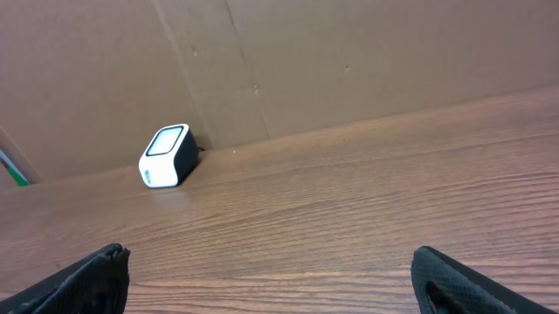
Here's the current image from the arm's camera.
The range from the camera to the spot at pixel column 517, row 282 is 9.3 in.
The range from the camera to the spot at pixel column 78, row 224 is 21.3 in.
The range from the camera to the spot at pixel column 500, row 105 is 19.6 in.
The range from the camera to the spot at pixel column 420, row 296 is 3.5 in.
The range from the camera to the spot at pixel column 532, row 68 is 19.8 in.
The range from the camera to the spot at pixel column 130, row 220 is 19.8 in.
